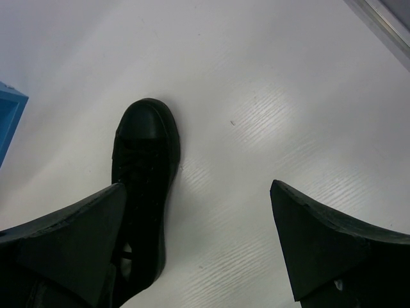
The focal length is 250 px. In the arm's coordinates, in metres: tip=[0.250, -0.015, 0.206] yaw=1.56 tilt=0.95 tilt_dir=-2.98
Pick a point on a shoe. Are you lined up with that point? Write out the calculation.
Shoe: pixel (147, 160)
Spot straight below the gripper: (236, 178)
Offset right in the image ~ -0.102 m
Offset up in the image ~ 0.023 m
Image right, in the arm's axes = (cos(yaw), sin(yaw)) = (cos(1.56), sin(1.56)) = (0.011, 1.000)
Image up, in the arm's axes = (-sin(yaw), cos(yaw)) = (-1.000, 0.011)
Move = offset right * image right + offset up * image up = -0.102 * (0.011, 1.000) + 0.023 * (-1.000, 0.011) = (-0.024, -0.102) m
New position = tip + move = (0.250, -0.015) + (-0.024, -0.102) = (0.226, -0.117) m
Distance to move = sqrt((-0.024)**2 + (-0.102)**2) = 0.105 m
Lined up (within 0.02 m)? 0.105 >= 0.02, so no
